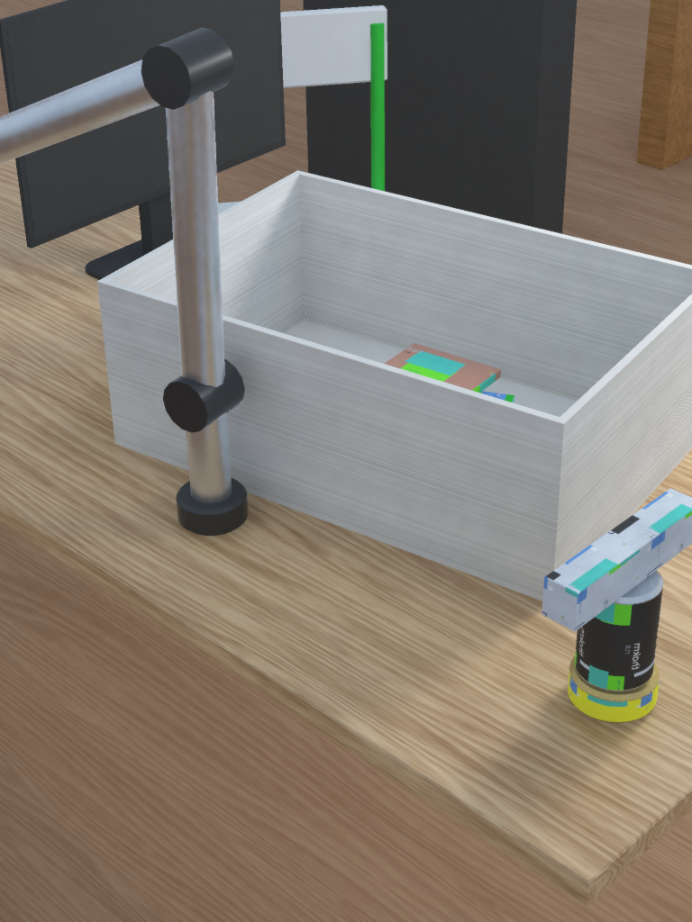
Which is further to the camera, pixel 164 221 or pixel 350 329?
pixel 164 221

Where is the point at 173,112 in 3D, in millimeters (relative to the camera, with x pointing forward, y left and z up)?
(1495, 166, 334)

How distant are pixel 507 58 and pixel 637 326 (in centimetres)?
188.0

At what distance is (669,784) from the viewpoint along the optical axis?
4.597 feet

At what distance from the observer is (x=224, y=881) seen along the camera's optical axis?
2283 mm

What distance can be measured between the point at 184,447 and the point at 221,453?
0.147 m

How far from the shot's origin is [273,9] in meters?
2.323

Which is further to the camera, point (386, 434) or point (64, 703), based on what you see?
point (64, 703)

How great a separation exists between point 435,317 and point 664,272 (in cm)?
34.1

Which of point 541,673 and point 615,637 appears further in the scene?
point 541,673

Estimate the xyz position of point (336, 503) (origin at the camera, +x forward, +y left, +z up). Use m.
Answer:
(1.741, 0.011, -0.048)

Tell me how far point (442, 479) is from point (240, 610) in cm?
25.2

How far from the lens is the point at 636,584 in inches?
55.56

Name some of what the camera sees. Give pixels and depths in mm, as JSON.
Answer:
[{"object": "box", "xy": [618, 561], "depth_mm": 1372}]

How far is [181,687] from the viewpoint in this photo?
8.703 feet

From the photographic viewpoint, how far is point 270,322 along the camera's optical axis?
83.12 inches

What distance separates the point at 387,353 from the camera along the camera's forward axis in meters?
2.094

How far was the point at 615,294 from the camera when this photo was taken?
187.4 cm
